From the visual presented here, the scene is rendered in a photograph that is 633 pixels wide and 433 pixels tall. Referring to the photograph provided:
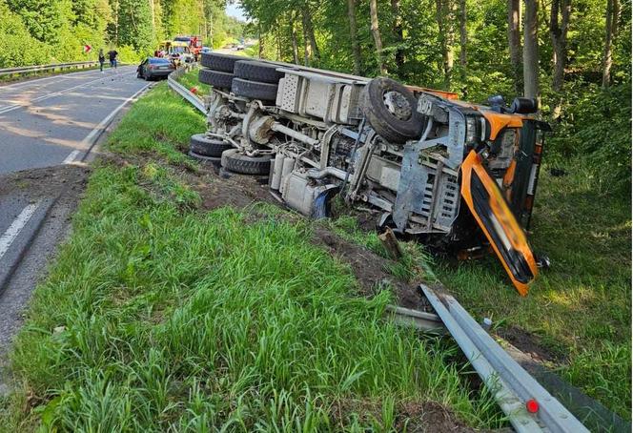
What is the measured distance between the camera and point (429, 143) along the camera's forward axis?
5840 millimetres

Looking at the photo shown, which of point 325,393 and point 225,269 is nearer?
point 325,393

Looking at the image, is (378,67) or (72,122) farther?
(378,67)

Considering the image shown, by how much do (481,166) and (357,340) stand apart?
3.00 meters

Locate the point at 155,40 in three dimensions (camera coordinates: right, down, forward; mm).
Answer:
(-19406, -21248, 65250)

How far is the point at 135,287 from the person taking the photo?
141 inches

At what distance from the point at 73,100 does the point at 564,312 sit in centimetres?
1608

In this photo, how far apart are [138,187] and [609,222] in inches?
264

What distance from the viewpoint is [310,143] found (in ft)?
25.3

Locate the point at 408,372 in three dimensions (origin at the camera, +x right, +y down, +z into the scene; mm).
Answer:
(477, 808, 2799)

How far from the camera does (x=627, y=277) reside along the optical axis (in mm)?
6090

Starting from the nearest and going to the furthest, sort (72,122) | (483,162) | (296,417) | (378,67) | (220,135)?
(296,417) → (483,162) → (220,135) → (72,122) → (378,67)

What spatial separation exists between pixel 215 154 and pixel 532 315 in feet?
20.1

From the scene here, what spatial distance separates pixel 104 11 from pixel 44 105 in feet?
136

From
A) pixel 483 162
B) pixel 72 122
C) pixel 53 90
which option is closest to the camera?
pixel 483 162

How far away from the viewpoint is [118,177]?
6.36 metres

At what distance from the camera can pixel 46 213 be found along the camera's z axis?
18.4ft

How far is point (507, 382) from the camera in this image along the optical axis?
9.77ft

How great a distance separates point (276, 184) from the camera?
27.3 ft

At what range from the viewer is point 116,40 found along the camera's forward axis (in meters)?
60.3

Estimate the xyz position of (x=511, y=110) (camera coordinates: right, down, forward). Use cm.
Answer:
(226, -123, 627)

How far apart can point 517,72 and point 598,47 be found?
5.25m

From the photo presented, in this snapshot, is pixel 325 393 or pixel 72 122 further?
pixel 72 122
